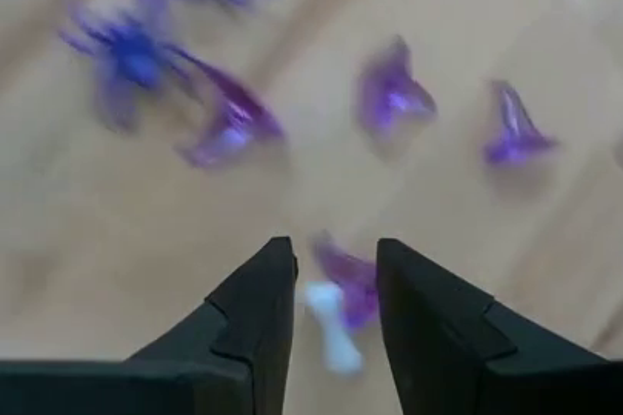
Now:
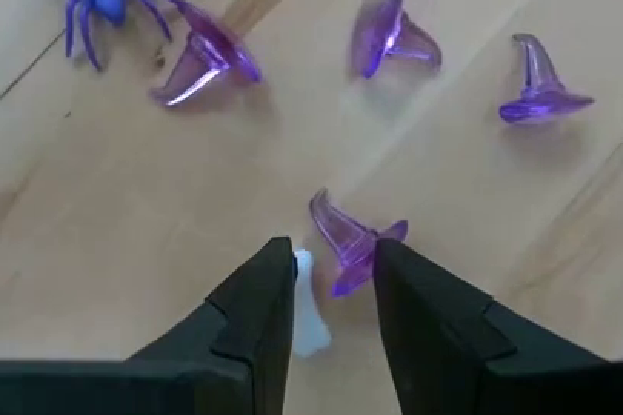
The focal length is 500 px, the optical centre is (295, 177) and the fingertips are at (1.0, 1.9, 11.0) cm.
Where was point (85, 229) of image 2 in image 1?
[120, 280]
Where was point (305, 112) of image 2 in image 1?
[319, 162]
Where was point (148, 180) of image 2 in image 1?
[179, 231]
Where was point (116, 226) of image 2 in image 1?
[149, 275]
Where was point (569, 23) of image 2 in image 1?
[538, 74]
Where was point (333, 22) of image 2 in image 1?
[342, 79]
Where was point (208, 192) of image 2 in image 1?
[234, 239]
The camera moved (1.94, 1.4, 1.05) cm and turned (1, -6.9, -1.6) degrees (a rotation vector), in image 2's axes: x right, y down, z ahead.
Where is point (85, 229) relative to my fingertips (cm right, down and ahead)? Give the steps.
In image 1: (120, 280)
Lens distortion: small
With the camera's turn undone = (120, 280) rotated by (-1, 6.9, 1.6) degrees = (182, 282)
Parallax in x = 182 - 85 = 97 px
Pixels from centre = 182 - 295 = -113 px
Depth = (focal length * move right - pixels from centre * move ahead) / parallax = (500 * 1.94 - (-113) * 1.05) / 97 = (970 - (-118.65)) / 97 = 1088.65 / 97 = 11.2 cm
Right of the camera = (x - centre x) * depth / focal length = (85 - 295) * 11.2 / 500 = -4.7 cm
Down from the camera = (y - centre y) * depth / focal length = (229 - 177) * 11.2 / 500 = 1.2 cm
Offset = (right, down, depth) - fingertips = (-4.7, 1.2, 11.2) - (1.0, 1.9, 11.0) = (-5.7, -0.7, 0.2) cm
If I closed now, would that point be between the fingertips? no
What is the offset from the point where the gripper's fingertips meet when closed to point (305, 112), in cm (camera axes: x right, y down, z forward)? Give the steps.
In image 1: (319, 162)
Lens distortion: small
With the camera's turn undone = (319, 162) rotated by (-1, 6.9, 1.6) degrees = (380, 172)
Parallax in x = 380 - 305 = 75 px
Pixels from centre = 380 - 295 = 85 px
Depth = (focal length * move right - pixels from centre * move ahead) / parallax = (500 * 1.94 - 85 * 1.05) / 75 = (970 - 89.25) / 75 = 880.75 / 75 = 11.7 cm
Right of the camera = (x - centre x) * depth / focal length = (305 - 295) * 11.7 / 500 = 0.2 cm
Down from the camera = (y - centre y) * depth / focal length = (112 - 177) * 11.7 / 500 = -1.5 cm
Offset = (right, down, depth) - fingertips = (0.2, -1.5, 11.7) - (1.0, 1.9, 11.0) = (-0.8, -3.4, 0.7) cm
If I closed now, would that point be between the fingertips? no
